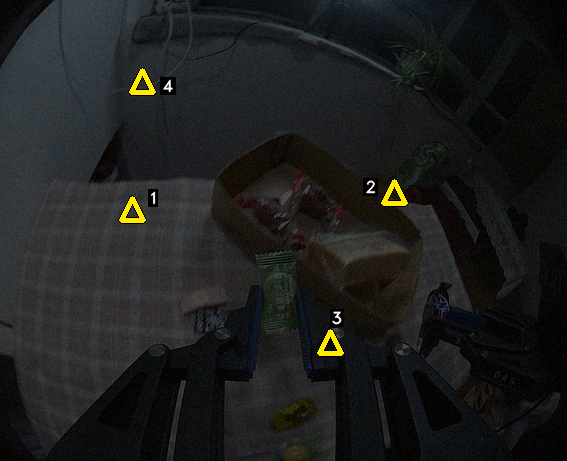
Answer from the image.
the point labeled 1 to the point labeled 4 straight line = 18.2 in.
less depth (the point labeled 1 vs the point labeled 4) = The point labeled 1.
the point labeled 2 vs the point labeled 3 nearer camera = The point labeled 3.
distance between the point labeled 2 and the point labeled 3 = 38.2 in.
